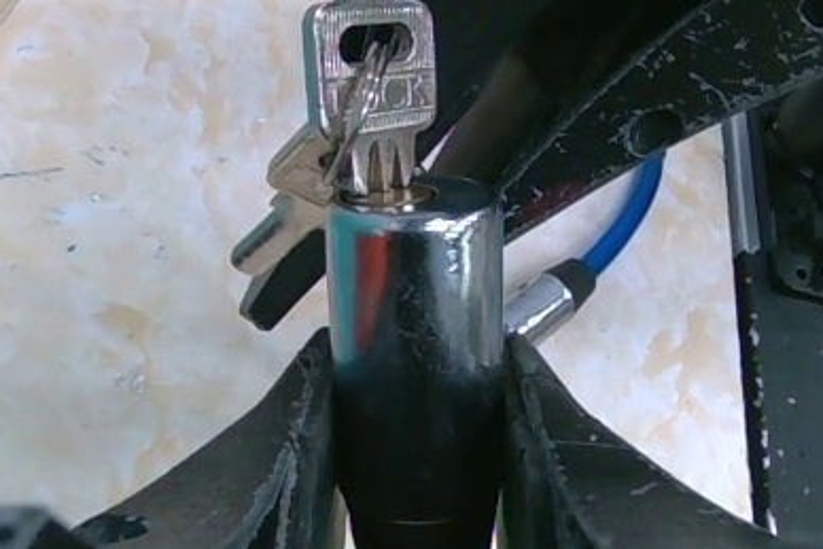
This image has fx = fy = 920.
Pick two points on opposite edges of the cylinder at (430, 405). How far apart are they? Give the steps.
Actual size ≈ 2.0 cm
Edge pixels: (336, 407), (502, 404)
Size in pixels = √((502 − 336)² + (407 − 404)²) = 166 px
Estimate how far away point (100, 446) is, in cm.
33.1
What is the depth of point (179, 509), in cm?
7.9
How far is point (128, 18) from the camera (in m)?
0.432
